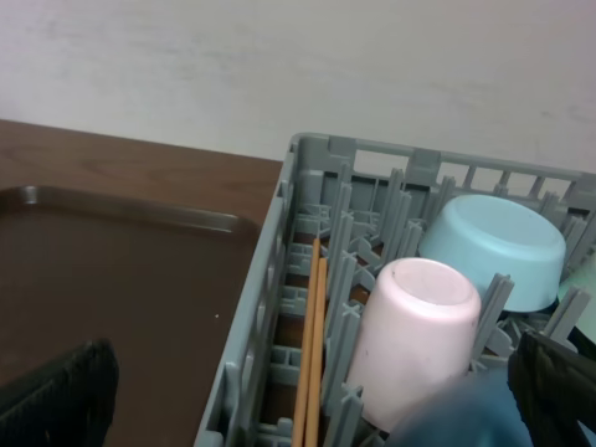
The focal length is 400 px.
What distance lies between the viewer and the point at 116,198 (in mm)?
454

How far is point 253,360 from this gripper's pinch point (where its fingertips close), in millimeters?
118

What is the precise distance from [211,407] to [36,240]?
1.065 ft

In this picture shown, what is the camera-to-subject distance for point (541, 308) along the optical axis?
306mm

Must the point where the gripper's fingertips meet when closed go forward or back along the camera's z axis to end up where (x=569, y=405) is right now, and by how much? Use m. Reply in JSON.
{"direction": "back", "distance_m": 0.020}

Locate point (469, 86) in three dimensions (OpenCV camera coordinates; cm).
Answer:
(23.5, -18.7, 54.2)

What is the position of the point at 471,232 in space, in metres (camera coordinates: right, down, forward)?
(0.134, 0.007, 0.308)

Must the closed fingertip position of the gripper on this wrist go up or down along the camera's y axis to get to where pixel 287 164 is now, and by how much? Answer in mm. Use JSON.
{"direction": "up", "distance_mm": 88}

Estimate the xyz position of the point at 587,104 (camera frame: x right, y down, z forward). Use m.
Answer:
(0.396, -0.162, 0.536)

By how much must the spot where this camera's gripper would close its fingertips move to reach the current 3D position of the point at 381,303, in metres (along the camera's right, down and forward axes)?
(0.043, 0.009, 0.121)

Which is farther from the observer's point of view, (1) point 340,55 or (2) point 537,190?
(1) point 340,55

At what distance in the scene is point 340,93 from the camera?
0.57m

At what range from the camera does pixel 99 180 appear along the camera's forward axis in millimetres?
508

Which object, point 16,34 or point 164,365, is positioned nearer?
point 164,365

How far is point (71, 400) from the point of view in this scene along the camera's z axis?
0.260ft

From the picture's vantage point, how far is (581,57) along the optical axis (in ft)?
1.67

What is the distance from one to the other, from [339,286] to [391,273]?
0.06 metres

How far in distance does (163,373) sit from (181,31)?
0.46m

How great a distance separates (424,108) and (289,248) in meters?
0.32

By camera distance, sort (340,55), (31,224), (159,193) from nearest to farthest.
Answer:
1. (31,224)
2. (159,193)
3. (340,55)

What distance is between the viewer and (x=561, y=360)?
0.252 ft

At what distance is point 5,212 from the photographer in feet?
1.39

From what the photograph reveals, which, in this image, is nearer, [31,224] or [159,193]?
[31,224]

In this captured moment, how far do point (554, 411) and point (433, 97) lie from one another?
538 millimetres

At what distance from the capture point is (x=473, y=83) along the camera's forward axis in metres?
0.54

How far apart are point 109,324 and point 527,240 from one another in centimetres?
32.6

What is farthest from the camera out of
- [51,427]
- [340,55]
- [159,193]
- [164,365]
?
[340,55]
